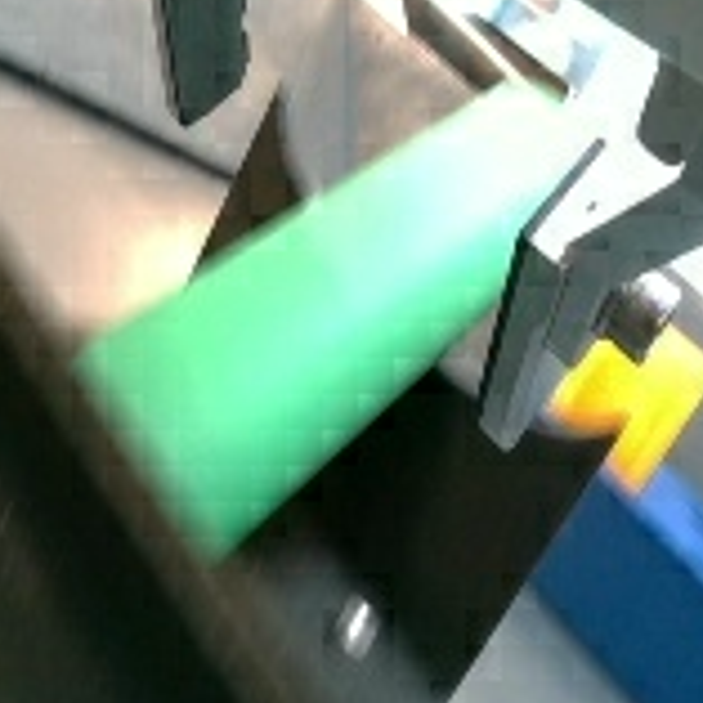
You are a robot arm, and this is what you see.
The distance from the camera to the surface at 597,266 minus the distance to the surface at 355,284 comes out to -43 mm.
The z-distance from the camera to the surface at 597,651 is 293 mm.
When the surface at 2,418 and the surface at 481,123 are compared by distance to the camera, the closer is the surface at 2,418.
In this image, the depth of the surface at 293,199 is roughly 204 mm.
